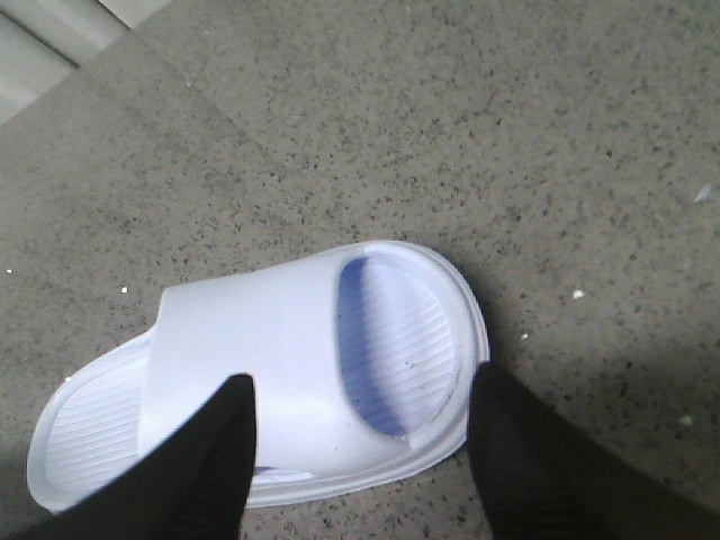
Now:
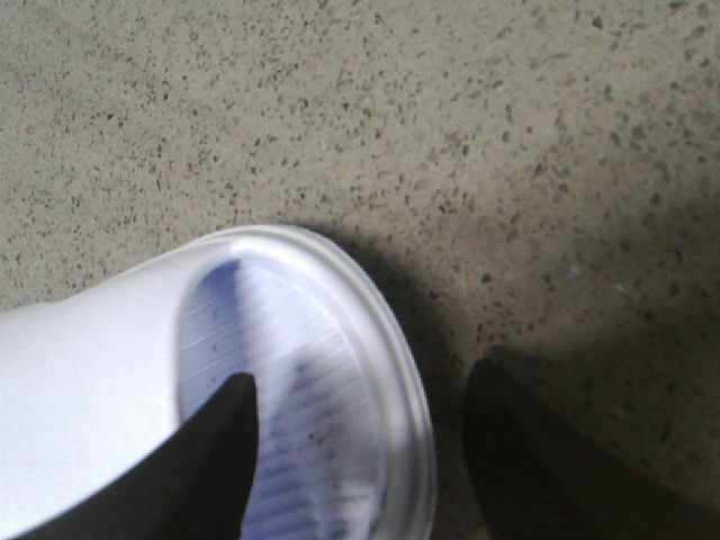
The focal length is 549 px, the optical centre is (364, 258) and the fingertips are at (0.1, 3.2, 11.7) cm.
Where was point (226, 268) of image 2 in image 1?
[358, 262]
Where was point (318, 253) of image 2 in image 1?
[424, 253]
